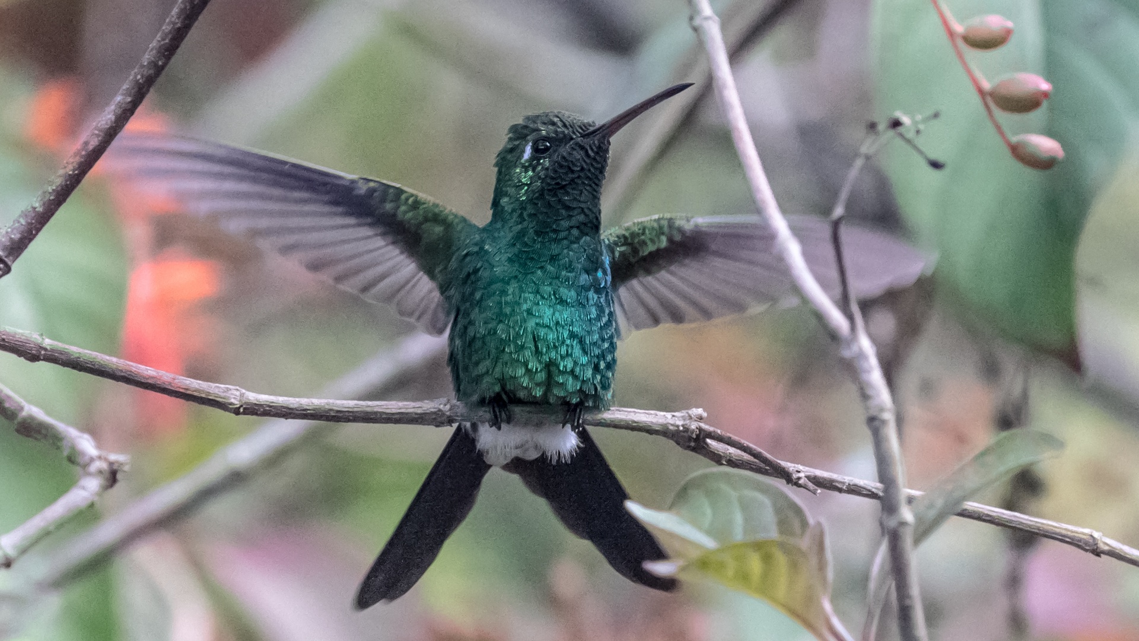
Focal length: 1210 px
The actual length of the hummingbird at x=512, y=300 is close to 11 cm.
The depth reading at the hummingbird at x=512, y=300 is 16 cm.
